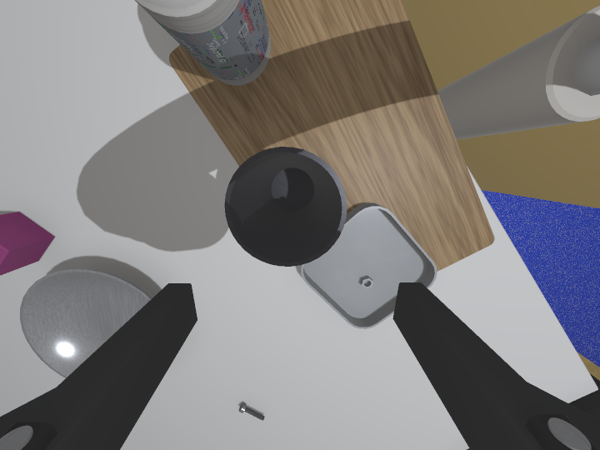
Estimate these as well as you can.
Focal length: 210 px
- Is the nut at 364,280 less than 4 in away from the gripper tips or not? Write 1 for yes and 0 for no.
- 0
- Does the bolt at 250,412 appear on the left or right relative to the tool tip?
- left
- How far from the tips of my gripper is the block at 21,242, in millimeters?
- 325 mm
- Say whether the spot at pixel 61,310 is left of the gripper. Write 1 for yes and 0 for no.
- 1
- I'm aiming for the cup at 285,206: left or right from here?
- left
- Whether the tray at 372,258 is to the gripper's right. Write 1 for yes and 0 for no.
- 1
